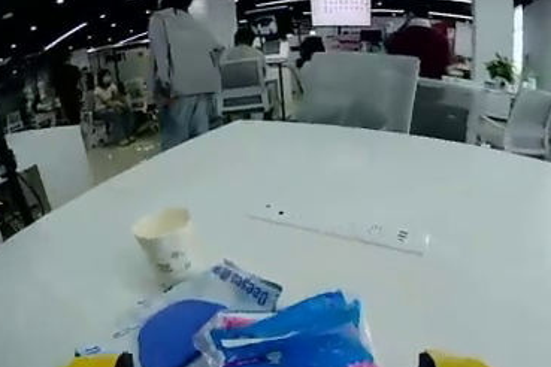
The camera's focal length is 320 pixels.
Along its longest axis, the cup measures 9.3cm.
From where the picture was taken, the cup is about 35.3cm away.
